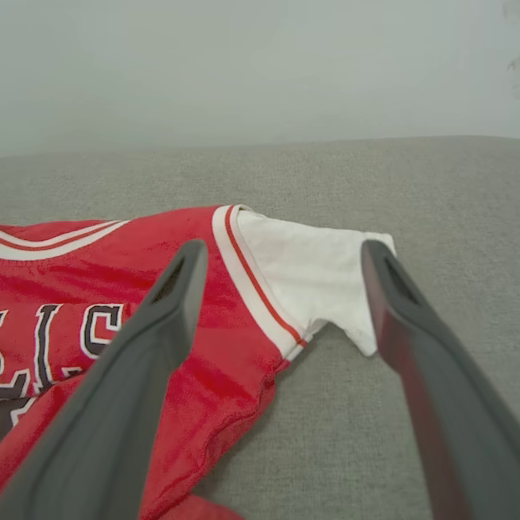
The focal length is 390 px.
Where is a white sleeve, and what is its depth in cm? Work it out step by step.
Position in the image: (307, 258)
Endpoints: (298, 331), (316, 227)
Span in the image = sqrt((316 - 298)**2 + (331 - 227)**2) = 106 px
Actual span ~ 6.5 cm
Depth = focal length * actual span / span in the image = 390 * 6.5 / 106 = 23.9 cm
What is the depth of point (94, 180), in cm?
38.2
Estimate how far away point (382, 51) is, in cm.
53.7
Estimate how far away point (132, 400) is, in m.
0.07
